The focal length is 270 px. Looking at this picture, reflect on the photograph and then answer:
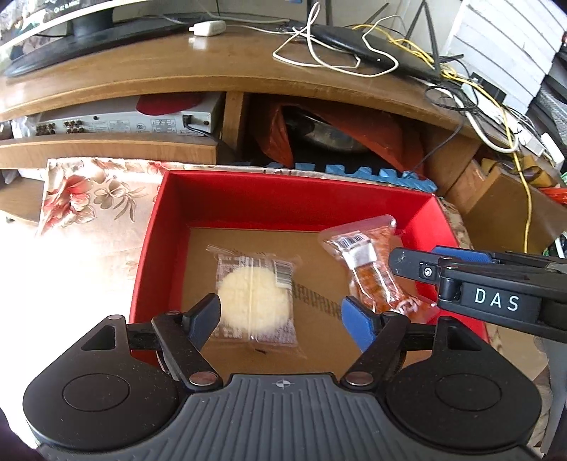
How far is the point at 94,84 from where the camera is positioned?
0.196 m

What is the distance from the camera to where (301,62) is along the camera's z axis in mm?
278

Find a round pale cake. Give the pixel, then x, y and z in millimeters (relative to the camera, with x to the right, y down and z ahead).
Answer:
(253, 301), at (-21, 46, 188)

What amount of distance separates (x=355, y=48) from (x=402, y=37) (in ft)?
0.657

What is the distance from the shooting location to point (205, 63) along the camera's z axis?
0.791 feet

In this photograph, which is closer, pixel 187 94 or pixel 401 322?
pixel 401 322

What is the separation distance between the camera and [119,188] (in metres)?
0.280

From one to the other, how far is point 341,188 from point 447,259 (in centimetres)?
14.7

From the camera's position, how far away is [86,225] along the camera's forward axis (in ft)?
0.788

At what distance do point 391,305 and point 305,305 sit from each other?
8.1 centimetres

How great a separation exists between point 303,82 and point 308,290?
0.695 ft

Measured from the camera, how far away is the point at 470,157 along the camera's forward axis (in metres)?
0.393

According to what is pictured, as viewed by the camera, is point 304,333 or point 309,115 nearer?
point 304,333

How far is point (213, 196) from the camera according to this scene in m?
0.241

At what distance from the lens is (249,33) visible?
1.182 feet

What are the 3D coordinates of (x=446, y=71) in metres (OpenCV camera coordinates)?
(0.326, -0.335, 0.375)

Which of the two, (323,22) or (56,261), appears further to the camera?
(323,22)

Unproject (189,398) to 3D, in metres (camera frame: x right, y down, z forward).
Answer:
(-0.022, 0.038, 0.052)
